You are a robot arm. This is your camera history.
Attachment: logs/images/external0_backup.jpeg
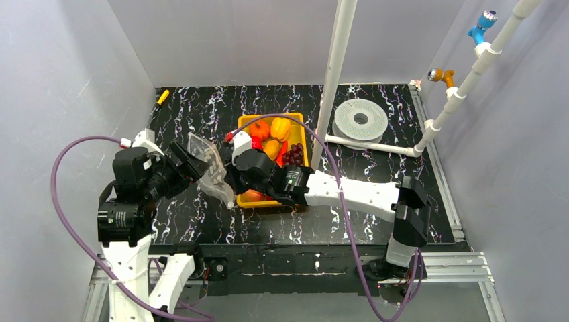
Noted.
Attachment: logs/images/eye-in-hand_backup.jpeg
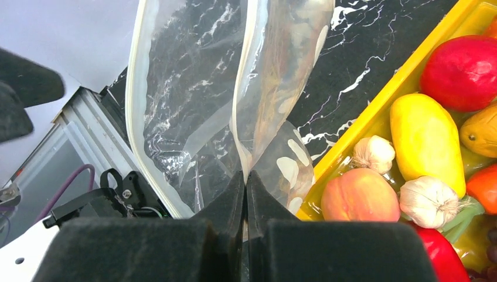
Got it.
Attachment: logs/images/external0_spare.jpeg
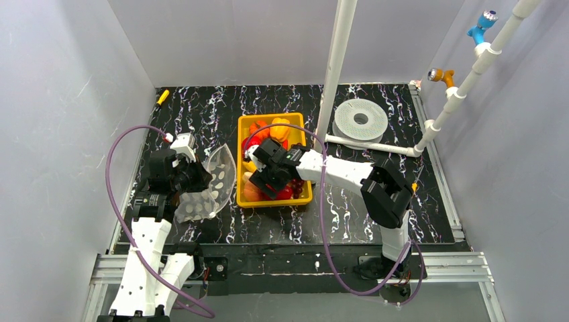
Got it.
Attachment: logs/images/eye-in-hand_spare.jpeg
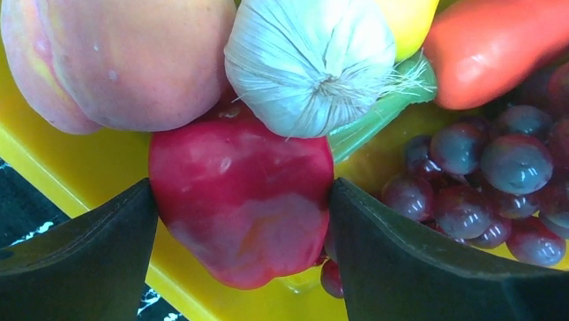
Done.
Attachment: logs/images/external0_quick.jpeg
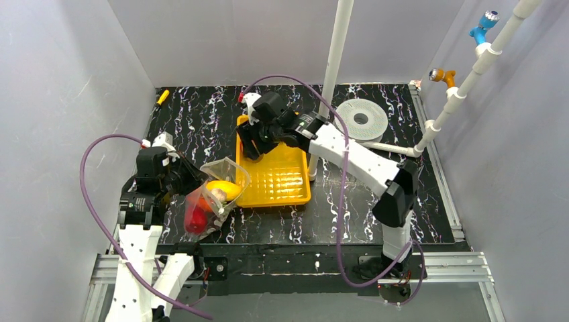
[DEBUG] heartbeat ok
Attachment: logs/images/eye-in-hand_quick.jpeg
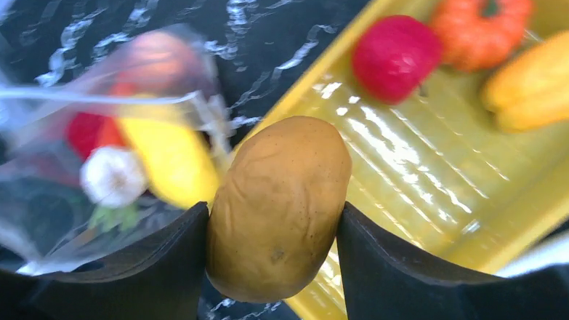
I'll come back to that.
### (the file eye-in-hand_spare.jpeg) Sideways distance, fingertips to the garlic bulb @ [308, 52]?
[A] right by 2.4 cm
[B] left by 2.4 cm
[A] right by 2.4 cm

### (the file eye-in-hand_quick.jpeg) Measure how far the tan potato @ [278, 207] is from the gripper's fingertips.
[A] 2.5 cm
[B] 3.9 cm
[B] 3.9 cm

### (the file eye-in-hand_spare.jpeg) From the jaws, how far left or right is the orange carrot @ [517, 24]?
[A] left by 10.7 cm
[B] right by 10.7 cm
[B] right by 10.7 cm

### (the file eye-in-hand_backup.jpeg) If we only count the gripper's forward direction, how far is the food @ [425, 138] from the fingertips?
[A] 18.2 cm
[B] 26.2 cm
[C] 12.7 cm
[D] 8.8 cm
[D] 8.8 cm

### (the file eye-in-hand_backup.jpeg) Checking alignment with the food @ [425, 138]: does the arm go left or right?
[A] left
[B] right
[B] right

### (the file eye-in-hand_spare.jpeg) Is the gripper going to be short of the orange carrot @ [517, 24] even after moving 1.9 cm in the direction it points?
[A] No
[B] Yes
[B] Yes

